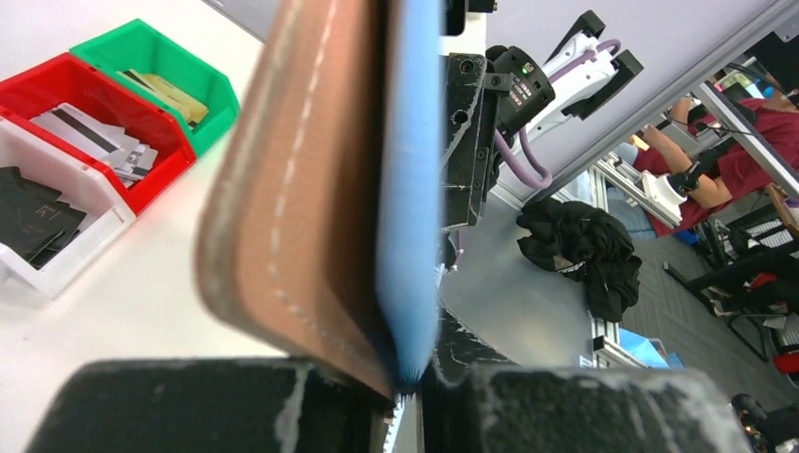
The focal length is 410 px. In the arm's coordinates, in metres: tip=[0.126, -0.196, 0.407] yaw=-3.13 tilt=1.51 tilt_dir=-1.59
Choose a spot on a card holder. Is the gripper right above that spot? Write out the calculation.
Card holder: pixel (289, 221)
Spot straight below the gripper: (226, 437)
Error right in the image ≈ -0.054 m (measured in the arm's xy plane; from this camera angle, the point appears right of the landing spot)
Error up in the image ≈ -0.041 m (measured in the arm's xy plane; from this camera angle, the point appears above the landing spot)
Image right, in the arm's axes = (cos(yaw), sin(yaw)) = (cos(-3.13), sin(-3.13)) = (-1.000, -0.012)
Image up, in the arm's axes = (-sin(yaw), cos(yaw)) = (0.012, -1.000)
Move = error right × image right + error up × image up = -0.054 × (-1.000, -0.012) + (-0.041) × (0.012, -1.000) = (0.054, 0.042) m
New position = tip + move = (0.126, -0.196) + (0.054, 0.042) = (0.180, -0.154) m
Length of the move = √(0.054² + 0.042²) = 0.068 m
Lined up (within 0.02 m)? 0.068 ≥ 0.02, so no
